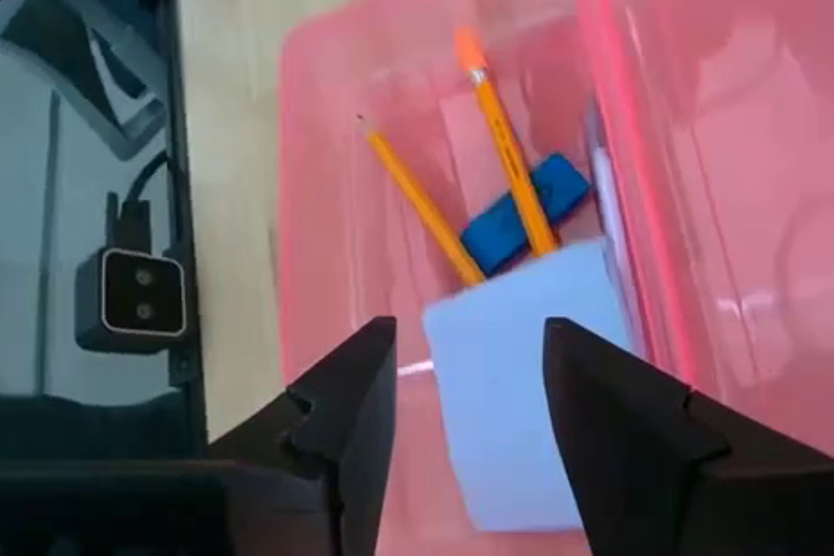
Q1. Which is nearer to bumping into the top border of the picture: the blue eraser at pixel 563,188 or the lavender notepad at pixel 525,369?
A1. the blue eraser

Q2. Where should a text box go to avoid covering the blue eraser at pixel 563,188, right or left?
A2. left

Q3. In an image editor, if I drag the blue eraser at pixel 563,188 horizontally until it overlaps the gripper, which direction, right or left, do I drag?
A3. left

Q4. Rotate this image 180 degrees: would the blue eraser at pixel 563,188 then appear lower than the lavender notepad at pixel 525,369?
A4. yes

